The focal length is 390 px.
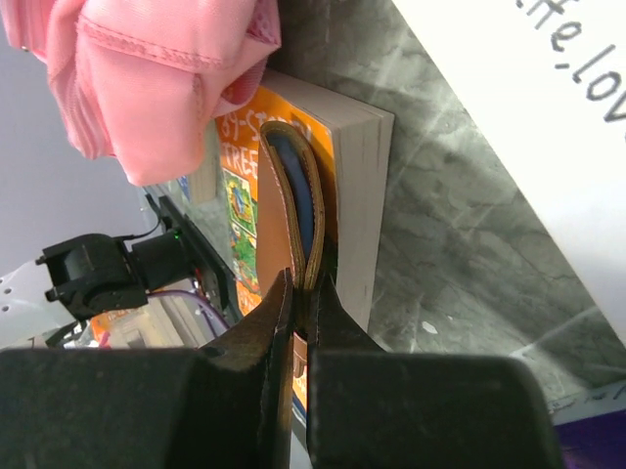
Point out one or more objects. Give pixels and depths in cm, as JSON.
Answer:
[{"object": "brown wallet", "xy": [276, 211], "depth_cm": 16.6}]

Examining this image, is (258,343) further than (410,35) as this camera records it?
No

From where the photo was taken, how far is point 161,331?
0.641 meters

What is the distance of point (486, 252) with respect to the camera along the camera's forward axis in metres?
0.133

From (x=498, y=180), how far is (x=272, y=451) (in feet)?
0.327

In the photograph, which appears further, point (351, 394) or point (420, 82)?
point (420, 82)

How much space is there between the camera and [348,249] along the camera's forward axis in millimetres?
168

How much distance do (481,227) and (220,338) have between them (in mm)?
93

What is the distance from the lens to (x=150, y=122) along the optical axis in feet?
0.507

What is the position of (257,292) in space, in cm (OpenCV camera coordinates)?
(-4.5, 4.3, 27.4)

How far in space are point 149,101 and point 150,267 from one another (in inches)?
13.25

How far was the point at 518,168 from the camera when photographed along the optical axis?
6.8cm

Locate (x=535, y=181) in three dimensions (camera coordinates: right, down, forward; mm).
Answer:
(37, -9, 67)

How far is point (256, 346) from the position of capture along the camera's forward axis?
0.078 metres

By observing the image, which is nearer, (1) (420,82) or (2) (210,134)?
(1) (420,82)

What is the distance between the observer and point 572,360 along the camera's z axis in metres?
0.119

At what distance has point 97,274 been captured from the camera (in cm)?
39.5
